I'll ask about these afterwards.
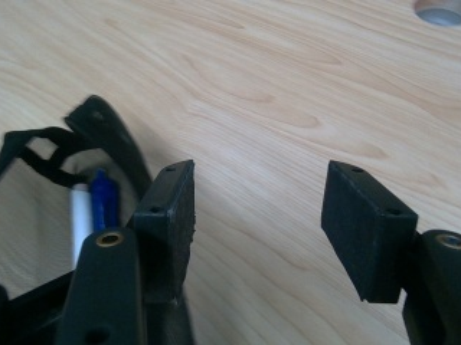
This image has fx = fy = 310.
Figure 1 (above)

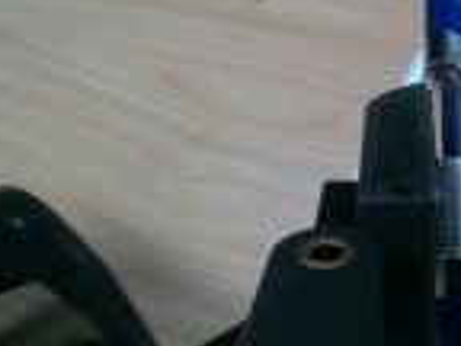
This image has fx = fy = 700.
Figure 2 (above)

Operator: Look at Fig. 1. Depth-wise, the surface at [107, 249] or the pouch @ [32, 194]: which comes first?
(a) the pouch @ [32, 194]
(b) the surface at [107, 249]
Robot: (b)
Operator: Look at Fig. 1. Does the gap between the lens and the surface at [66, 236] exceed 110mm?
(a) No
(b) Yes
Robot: (b)
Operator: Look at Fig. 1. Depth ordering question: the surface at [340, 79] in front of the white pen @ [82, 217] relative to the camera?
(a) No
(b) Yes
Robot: (a)
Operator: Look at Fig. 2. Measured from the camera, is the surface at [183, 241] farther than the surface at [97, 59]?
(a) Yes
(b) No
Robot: (b)
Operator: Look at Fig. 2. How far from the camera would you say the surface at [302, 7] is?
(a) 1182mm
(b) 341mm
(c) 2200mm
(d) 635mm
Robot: (b)
